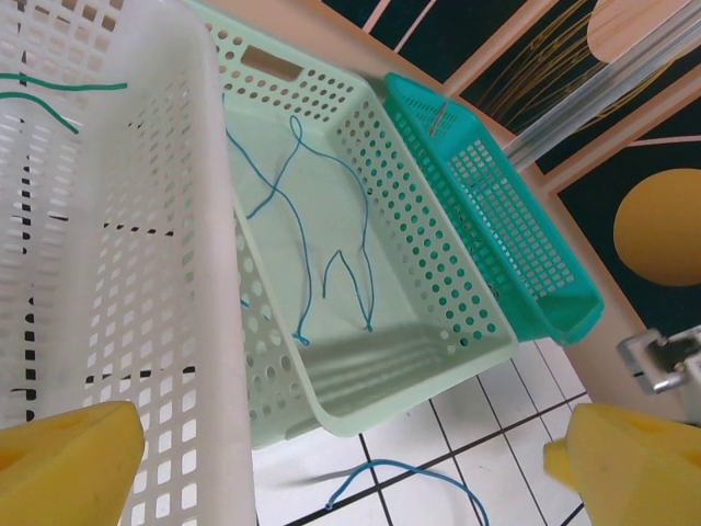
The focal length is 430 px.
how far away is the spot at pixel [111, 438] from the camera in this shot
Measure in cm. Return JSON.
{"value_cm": 8.4}
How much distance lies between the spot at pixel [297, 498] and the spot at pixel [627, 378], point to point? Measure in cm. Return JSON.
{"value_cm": 62.1}
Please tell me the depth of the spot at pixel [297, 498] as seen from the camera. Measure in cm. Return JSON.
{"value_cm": 26.0}
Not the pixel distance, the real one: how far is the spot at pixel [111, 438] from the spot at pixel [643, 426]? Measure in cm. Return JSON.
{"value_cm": 10.1}
